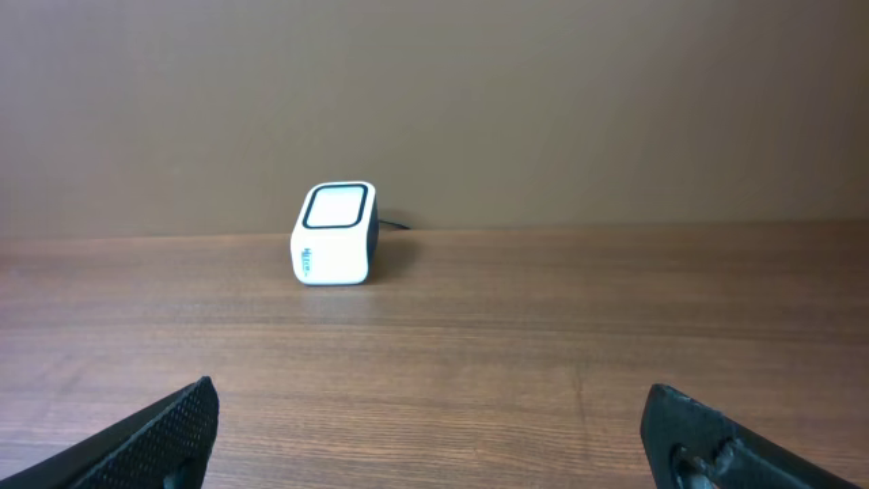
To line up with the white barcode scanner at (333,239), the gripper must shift left.
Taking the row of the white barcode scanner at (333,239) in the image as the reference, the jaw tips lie below it.
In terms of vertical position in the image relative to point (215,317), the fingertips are further down.
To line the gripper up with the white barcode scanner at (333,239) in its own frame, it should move 112 mm left and 131 mm down.
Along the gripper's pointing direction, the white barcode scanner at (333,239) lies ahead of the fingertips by 379 mm.
